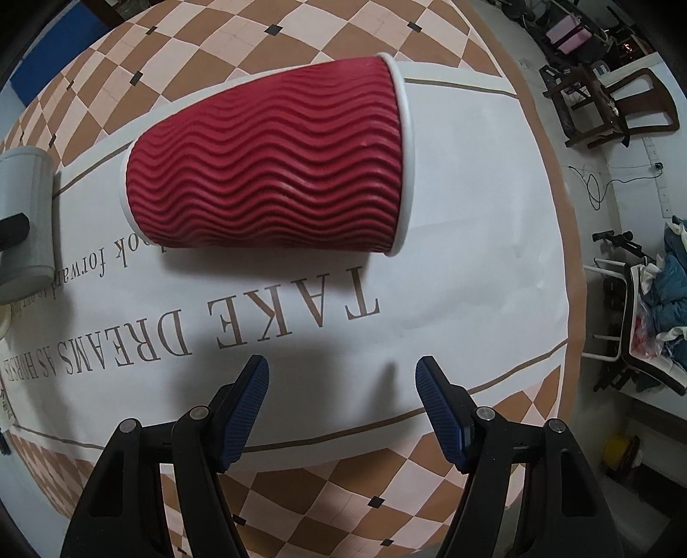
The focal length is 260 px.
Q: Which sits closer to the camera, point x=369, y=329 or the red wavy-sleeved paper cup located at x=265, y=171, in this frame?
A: The red wavy-sleeved paper cup located at x=265, y=171
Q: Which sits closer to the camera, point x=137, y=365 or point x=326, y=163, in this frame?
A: Point x=326, y=163
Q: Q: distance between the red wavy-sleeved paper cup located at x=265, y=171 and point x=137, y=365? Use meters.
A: 0.149 m
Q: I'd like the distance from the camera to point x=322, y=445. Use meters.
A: 0.144 m
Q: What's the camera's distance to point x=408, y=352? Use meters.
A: 0.145 m
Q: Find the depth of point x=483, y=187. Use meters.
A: 0.144 m
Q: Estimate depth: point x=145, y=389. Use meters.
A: 0.128 m
